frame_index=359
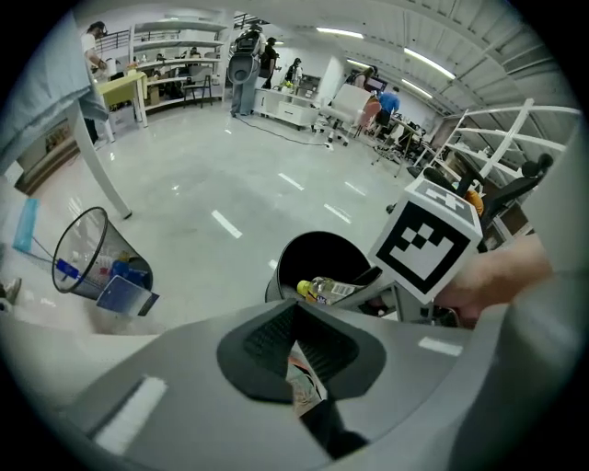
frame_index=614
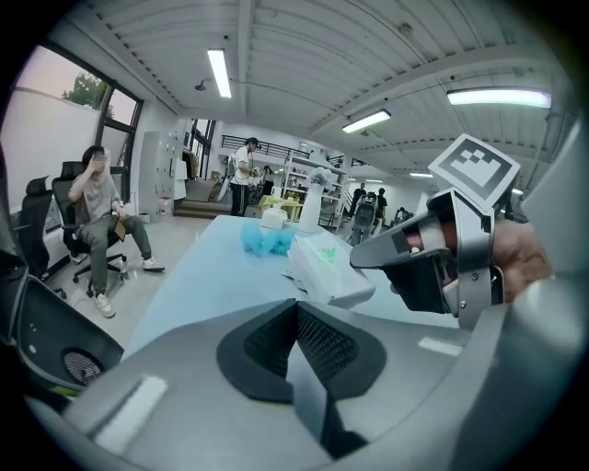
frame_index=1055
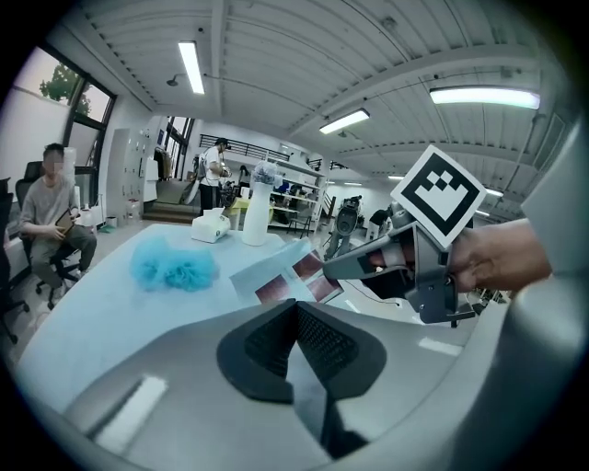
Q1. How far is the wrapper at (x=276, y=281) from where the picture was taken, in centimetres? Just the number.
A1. 19.8

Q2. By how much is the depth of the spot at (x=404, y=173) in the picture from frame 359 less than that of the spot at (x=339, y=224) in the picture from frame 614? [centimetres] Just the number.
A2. 240.5

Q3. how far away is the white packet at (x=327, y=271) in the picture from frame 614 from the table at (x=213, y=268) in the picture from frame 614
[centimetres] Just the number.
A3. 24.3

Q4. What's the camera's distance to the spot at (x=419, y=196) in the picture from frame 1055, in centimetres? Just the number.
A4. 8.6

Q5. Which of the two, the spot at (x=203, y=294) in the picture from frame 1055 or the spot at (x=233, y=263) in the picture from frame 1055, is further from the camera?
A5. spot at (x=233, y=263) in the picture from frame 1055

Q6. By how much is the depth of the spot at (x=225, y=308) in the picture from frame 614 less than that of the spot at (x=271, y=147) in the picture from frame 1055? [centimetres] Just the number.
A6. 611.5

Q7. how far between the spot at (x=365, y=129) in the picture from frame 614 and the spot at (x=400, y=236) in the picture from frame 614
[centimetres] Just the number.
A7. 374.1

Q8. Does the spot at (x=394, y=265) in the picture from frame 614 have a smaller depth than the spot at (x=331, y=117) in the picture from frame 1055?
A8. Yes.

